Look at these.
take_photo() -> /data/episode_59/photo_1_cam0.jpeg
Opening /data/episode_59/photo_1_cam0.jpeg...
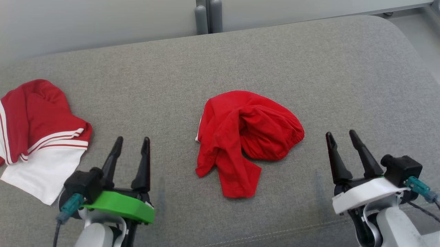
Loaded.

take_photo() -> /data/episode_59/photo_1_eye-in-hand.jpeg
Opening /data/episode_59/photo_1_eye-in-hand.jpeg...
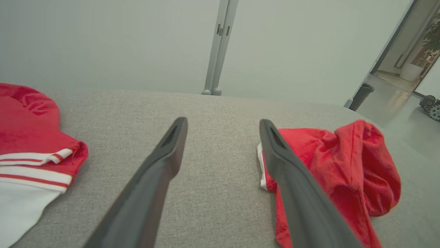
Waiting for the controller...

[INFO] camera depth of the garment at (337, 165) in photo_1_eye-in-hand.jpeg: 0.173 metres.
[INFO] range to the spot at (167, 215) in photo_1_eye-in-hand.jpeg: 0.184 metres.
